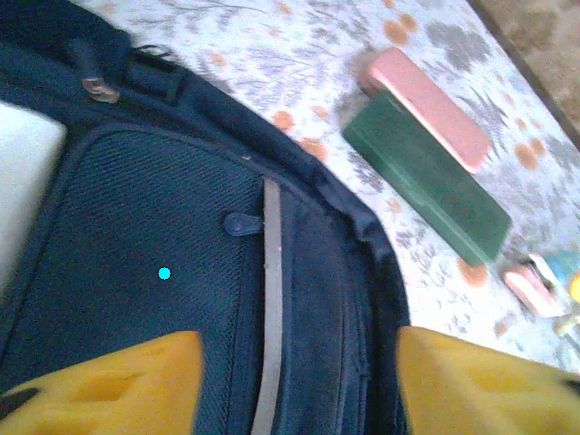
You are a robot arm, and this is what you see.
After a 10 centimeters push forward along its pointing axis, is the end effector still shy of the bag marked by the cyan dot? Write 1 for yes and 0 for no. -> 0
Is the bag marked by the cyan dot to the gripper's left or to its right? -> Left
